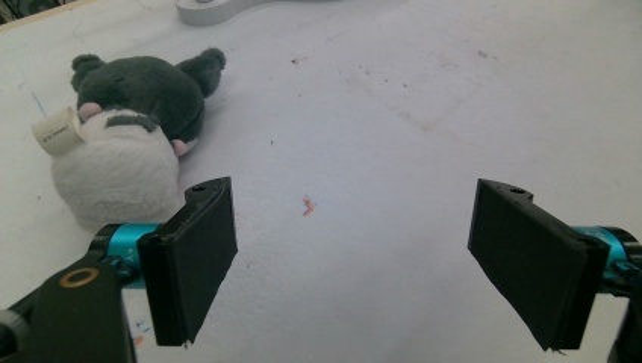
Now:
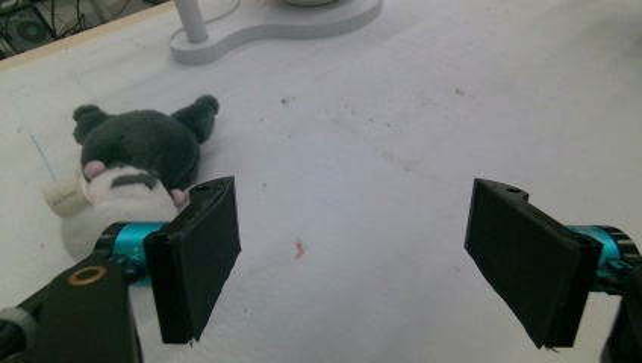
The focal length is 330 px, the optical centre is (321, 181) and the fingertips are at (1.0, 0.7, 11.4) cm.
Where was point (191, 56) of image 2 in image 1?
[198, 16]
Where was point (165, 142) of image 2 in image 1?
[167, 87]
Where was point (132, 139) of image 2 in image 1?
[131, 82]
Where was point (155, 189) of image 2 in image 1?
[154, 133]
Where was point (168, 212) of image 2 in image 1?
[168, 158]
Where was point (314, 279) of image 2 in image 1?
[322, 236]
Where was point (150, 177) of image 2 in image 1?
[149, 120]
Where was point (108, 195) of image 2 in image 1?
[102, 135]
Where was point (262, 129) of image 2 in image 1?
[271, 88]
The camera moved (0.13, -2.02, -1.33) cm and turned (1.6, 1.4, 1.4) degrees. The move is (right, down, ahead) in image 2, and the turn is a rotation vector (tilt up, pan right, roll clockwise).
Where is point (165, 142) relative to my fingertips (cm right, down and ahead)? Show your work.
Match in image 1: (167, 87)
Lens distortion: small
With the camera's turn undone = (167, 87) rotated by (-1.6, -1.4, -1.4) degrees = (156, 100)
Shift in y = 100 - 142 = -42 px
Pixels from centre = 100 - 181 = -81 px
Depth = (focal length · move down - pixels from centre · move ahead) / shift = (330 · (-2.02) - (-81) · (-1.33)) / (-42) = (-666.6 - 107.73) / (-42) = -774.33 / (-42) = 18.4 cm
Right of the camera = (x - centre x) · depth / focal length = (165 - 321) · 18.4 / 330 = -8.7 cm
Down from the camera = (y - centre y) · depth / focal length = (142 - 181) · 18.4 / 330 = -2.2 cm
Offset = (right, down, depth) - fingertips = (-8.7, -2.2, 18.4) - (1.0, 0.7, 11.4) = (-9.7, -2.9, 7.0) cm
Between the fingers? no
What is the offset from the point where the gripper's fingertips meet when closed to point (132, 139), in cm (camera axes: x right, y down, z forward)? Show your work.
Match in image 1: (131, 82)
Lens distortion: small
With the camera's turn undone = (131, 82) rotated by (-1.6, -1.4, -1.4) degrees = (119, 95)
Shift in y = 95 - 139 = -44 px
Pixels from centre = 95 - 181 = -86 px
Depth = (focal length · move down - pixels from centre · move ahead) / shift = (330 · (-2.02) - (-86) · (-1.33)) / (-44) = (-666.6 - 114.38) / (-44) = -780.98 / (-44) = 17.7 cm
Right of the camera = (x - centre x) · depth / focal length = (132 - 321) · 17.7 / 330 = -10.1 cm
Down from the camera = (y - centre y) · depth / focal length = (139 - 181) · 17.7 / 330 = -2.3 cm
Offset = (right, down, depth) - fingertips = (-10.1, -2.3, 17.7) - (1.0, 0.7, 11.4) = (-11.1, -3.0, 6.3) cm
Between the fingers? no
